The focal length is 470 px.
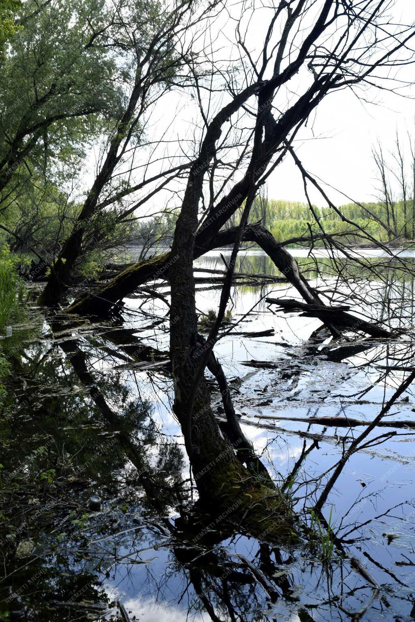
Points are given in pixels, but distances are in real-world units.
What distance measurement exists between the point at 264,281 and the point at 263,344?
5.96 feet

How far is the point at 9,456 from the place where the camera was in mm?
3842

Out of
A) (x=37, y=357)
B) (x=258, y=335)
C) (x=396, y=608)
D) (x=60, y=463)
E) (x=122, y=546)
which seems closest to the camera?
(x=396, y=608)

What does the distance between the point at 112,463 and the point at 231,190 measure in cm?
361

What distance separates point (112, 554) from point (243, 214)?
6.70 ft

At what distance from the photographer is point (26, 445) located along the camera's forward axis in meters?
4.07

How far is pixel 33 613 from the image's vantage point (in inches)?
84.7

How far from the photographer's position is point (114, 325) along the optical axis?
10070mm

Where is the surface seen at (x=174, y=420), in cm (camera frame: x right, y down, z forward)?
(-34, 115, 491)

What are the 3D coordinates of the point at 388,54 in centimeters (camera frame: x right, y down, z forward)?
(103, -146, 268)

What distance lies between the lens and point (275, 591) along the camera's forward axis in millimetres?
2316

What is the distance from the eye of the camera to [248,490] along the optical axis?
306cm

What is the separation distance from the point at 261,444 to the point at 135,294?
1191 cm

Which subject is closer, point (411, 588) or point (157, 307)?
point (411, 588)

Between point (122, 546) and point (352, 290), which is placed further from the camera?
point (352, 290)

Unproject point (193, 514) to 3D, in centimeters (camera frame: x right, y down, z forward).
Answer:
(-9, 132, 305)

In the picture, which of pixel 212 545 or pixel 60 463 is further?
pixel 60 463

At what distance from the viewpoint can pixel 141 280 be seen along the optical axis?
952 centimetres

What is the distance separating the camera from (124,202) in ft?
38.1

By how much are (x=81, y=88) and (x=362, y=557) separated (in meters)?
13.8

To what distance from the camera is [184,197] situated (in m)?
4.67

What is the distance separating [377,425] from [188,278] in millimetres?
2200

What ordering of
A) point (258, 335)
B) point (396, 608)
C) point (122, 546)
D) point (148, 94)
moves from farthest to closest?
point (148, 94), point (258, 335), point (122, 546), point (396, 608)
